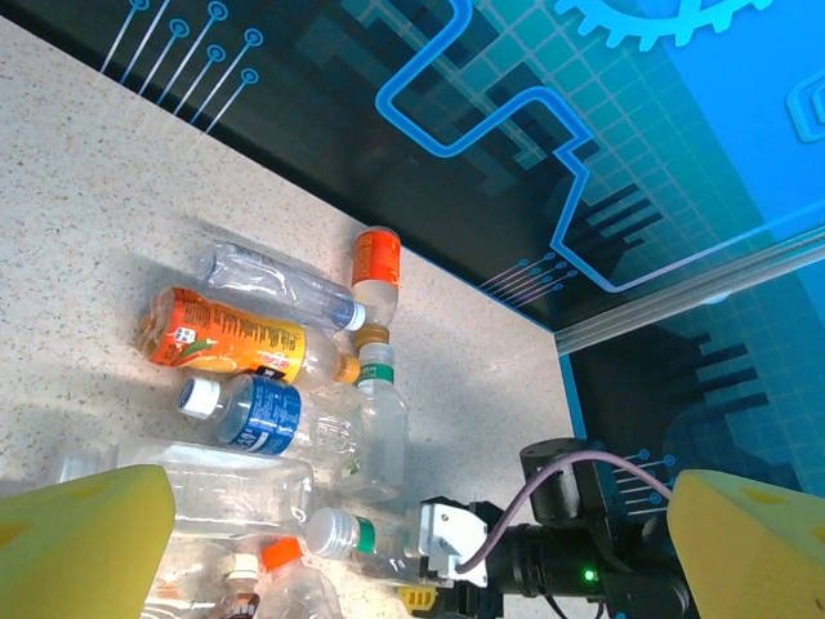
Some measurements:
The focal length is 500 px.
[request] How far forward, along the gripper's axis, is the orange-label bottle at (196, 332) from the tips of the jaws in mm? Roughly is fine.
[reply] 267
[request] Relative to where the hand is now, is the orange-label bottle at (196, 332) left or right?
[reply] left
